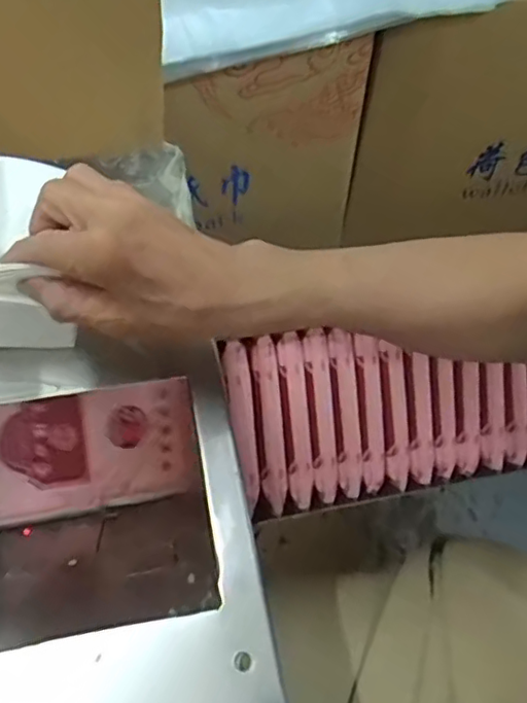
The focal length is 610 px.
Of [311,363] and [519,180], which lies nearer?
[311,363]

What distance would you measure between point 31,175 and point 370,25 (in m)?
0.315

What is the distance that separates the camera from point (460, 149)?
0.654 metres

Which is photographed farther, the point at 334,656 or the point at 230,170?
the point at 230,170

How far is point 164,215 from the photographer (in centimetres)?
31.9

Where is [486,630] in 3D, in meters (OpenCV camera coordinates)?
(0.142, 0.175, 0.430)

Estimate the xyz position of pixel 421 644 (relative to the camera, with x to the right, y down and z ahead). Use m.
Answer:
(0.103, 0.189, 0.440)

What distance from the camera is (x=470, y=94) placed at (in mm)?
598

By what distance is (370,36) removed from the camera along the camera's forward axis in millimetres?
507

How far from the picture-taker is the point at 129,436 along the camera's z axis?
0.476m

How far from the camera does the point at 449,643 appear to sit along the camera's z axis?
43.3 cm

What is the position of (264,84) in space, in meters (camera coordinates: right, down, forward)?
(0.000, -0.239, 0.524)

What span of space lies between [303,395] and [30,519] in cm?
22.6

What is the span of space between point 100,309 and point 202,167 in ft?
1.078

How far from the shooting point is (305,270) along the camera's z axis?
332 mm

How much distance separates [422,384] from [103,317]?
234 millimetres

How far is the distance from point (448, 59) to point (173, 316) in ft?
1.358

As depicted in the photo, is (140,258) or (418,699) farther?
(418,699)

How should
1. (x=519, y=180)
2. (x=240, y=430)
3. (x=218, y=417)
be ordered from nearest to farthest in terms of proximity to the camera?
(x=218, y=417) → (x=240, y=430) → (x=519, y=180)

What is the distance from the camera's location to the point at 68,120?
0.412 meters

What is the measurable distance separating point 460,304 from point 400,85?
32.0cm

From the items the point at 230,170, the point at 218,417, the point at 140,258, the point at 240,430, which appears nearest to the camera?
the point at 140,258

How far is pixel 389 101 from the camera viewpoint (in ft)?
1.925
